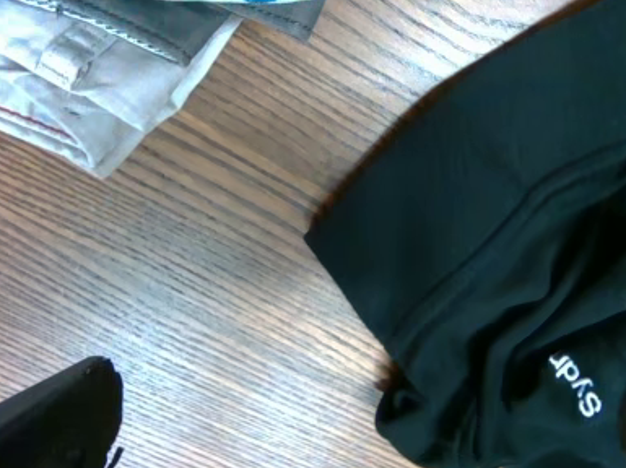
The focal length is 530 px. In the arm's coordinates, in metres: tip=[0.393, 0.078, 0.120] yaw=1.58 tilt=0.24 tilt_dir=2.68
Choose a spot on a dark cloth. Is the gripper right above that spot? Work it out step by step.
Dark cloth: pixel (594, 229)
Where the gripper would land: (339, 215)
Offset right in the picture: about 0.103 m
Offset up in the picture: about -0.006 m
Picture right, in the arm's axes = (cos(yaw), sin(yaw)) = (cos(1.58), sin(1.58)) = (-0.009, 1.000)
Picture up, in the arm's axes = (-sin(yaw), cos(yaw)) = (-1.000, -0.009)
Move = offset right * picture right + offset up * picture up = 0.103 * (-0.009, 1.000) + (-0.006) * (-1.000, -0.009) = (0.005, 0.103) m
Goal = tip + move = (0.393, 0.078) + (0.005, 0.103) = (0.398, 0.181) m
Distance to move = sqrt(0.005^2 + 0.103^2) = 0.103 m
Lined up (within 0.02 m)? 0.103 >= 0.02, so no
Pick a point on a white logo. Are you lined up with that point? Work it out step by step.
White logo: pixel (591, 403)
Where the gripper would land: (339, 215)
Offset right in the picture: about 0.094 m
Offset up in the picture: about -0.068 m
Picture right, in the arm's axes = (cos(yaw), sin(yaw)) = (cos(1.58), sin(1.58)) = (-0.009, 1.000)
Picture up, in the arm's axes = (-sin(yaw), cos(yaw)) = (-1.000, -0.009)
Move = offset right * picture right + offset up * picture up = 0.094 * (-0.009, 1.000) + (-0.068) * (-1.000, -0.009) = (0.067, 0.095) m
Goal = tip + move = (0.393, 0.078) + (0.067, 0.095) = (0.460, 0.173) m
Distance to move = sqrt(0.067^2 + 0.095^2) = 0.116 m
Lined up (within 0.02 m)? 0.116 >= 0.02, so no
